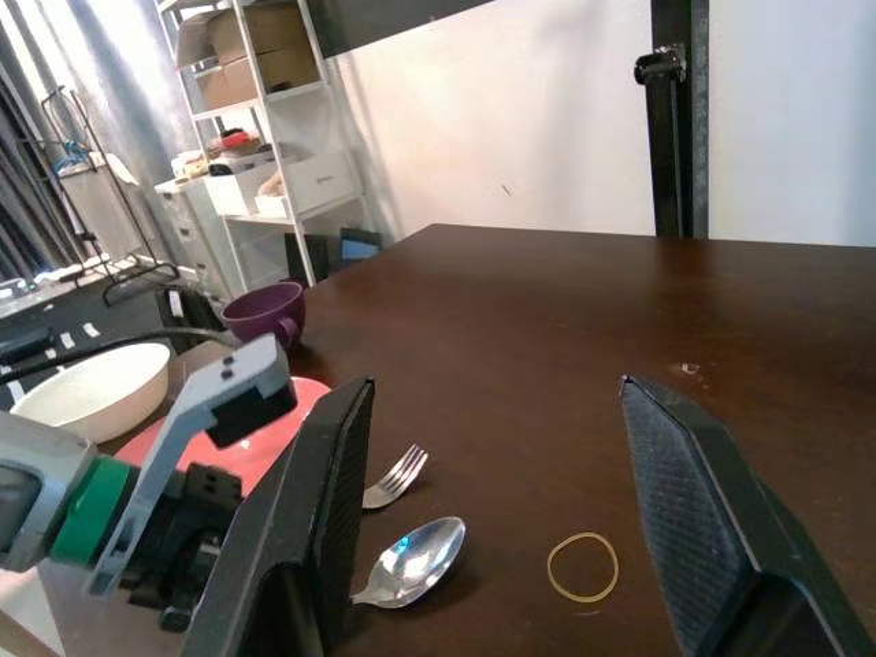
(1) In the real world, how long is the spoon?
Solution: 6.9 cm.
(2) How far is the fork from me, looking through this camera?
Solution: 38.0 cm.
